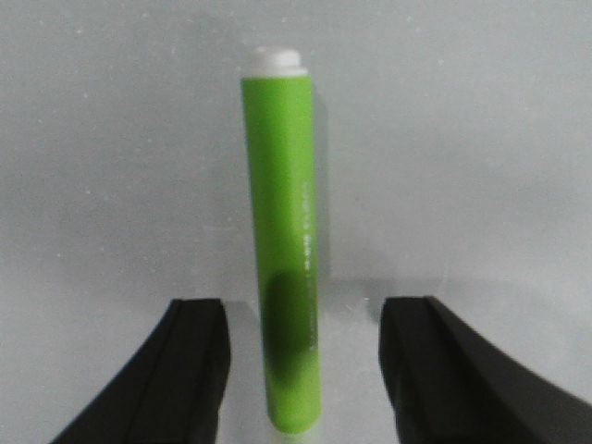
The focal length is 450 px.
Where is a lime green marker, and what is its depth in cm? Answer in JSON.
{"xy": [276, 83], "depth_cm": 9.2}
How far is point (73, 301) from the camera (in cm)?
13.1
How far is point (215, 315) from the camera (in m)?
0.101
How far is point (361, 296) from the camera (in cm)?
12.6
